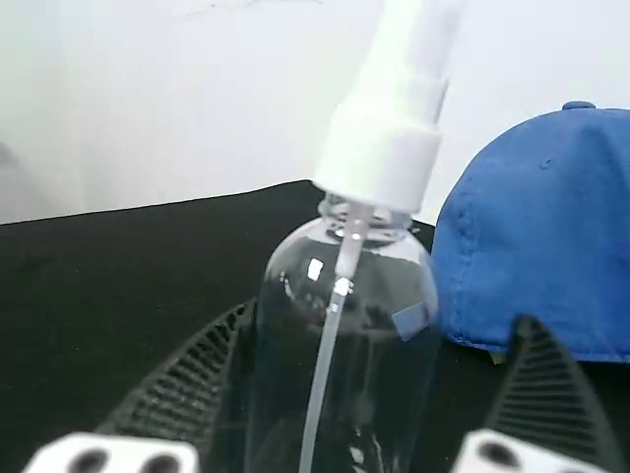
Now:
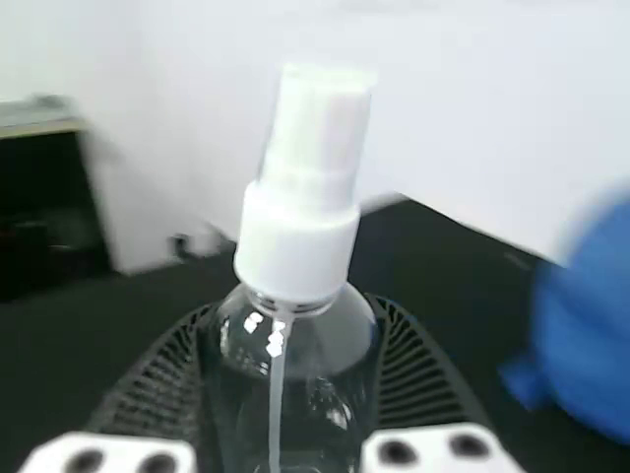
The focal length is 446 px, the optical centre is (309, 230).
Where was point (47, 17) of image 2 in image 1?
out of view
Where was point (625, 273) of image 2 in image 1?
[509, 178]
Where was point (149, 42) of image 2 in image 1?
[24, 20]
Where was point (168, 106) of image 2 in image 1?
[44, 91]
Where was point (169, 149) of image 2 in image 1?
[45, 140]
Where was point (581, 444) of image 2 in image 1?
[471, 369]
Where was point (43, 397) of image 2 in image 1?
out of view
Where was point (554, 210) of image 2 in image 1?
[440, 171]
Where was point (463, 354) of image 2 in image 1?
hidden
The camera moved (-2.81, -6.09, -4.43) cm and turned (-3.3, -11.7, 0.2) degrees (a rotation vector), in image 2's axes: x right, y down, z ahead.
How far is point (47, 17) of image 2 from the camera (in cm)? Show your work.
Same point in image 1: out of view, so can't triangulate
Estimated depth ~ 111.0 cm
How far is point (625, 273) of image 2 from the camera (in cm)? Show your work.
Same point in image 1: (509, 178)
Lens distortion: small
Corrected for the turn = (509, 178) rotated by (3.3, 11.7, -0.2) degrees = (634, 142)
Disparity in y = 142 - 273 = -131 px
Pixels from centre = 142 - 230 = -88 px
Depth = (focal length * move down - pixels from centre * move ahead) / disparity = (446 * (-6.09) - (-88) * (-4.43)) / (-131) = (-2716.14 - 389.84) / (-131) = -3105.98 / (-131) = 23.7 cm
